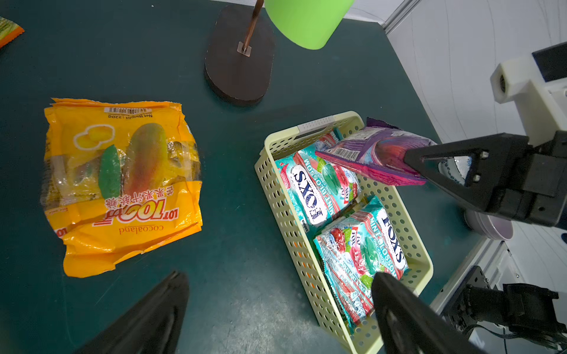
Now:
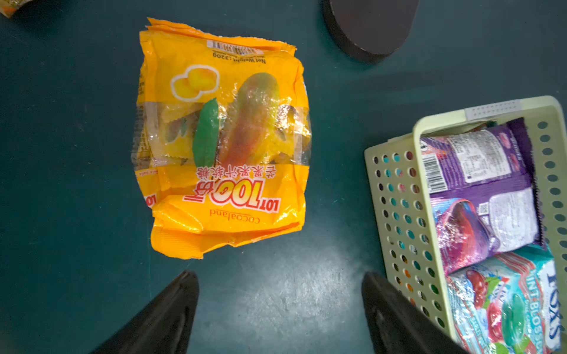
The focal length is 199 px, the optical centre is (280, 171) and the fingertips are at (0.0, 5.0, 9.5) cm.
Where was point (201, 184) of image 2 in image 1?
[110, 212]
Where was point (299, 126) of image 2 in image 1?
[187, 154]
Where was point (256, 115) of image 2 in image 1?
[151, 152]
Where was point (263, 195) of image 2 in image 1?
[166, 209]
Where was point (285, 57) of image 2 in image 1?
[168, 111]
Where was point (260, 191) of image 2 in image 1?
[163, 207]
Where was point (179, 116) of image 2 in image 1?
[83, 162]
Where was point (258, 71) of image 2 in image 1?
[146, 122]
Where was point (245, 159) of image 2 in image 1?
[147, 185]
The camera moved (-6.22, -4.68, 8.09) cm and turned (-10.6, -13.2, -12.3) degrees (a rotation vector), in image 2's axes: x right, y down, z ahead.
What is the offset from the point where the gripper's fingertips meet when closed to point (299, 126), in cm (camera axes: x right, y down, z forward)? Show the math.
In image 1: (187, 154)
Lens distortion: small
Corrected for the turn = (187, 154) rotated by (10.6, 13.2, 12.3) degrees = (245, 104)
Disparity in x = 245 − 299 = -54 px
Pixels from centre = 245 − 280 = -35 px
Depth = (focal length × move right − pixels from centre × move ahead) ÷ disparity = (199 × (-6.22) − (-35) × 8.09) ÷ (-54) = (-1237.78 − (-283.15)) ÷ (-54) = -954.63 ÷ (-54) = 17.7 cm
Right of the camera ≈ 1.7 cm
Down from the camera ≈ -3.8 cm
Offset = (right, down, depth) − fingertips = (1.7, -3.8, 17.7) − (0.0, 5.0, 9.5) = (1.7, -8.8, 8.2) cm
Would the fingertips close on that exact spot? no
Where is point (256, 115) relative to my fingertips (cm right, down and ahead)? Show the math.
In image 1: (151, 152)
Lens distortion: small
Corrected for the turn = (151, 152) rotated by (10.6, 13.2, 12.3) degrees = (214, 97)
Disparity in x = 214 − 256 = -42 px
Pixels from centre = 214 − 280 = -66 px
Depth = (focal length × move right − pixels from centre × move ahead) ÷ disparity = (199 × (-6.22) − (-66) × 8.09) ÷ (-42) = (-1237.78 − (-533.94)) ÷ (-42) = -703.84 ÷ (-42) = 16.8 cm
Right of the camera ≈ -2.0 cm
Down from the camera ≈ -4.5 cm
Offset = (right, down, depth) − fingertips = (-2.0, -4.5, 16.8) − (0.0, 5.0, 9.5) = (-2.0, -9.5, 7.3) cm
Would the fingertips close on that exact spot? no
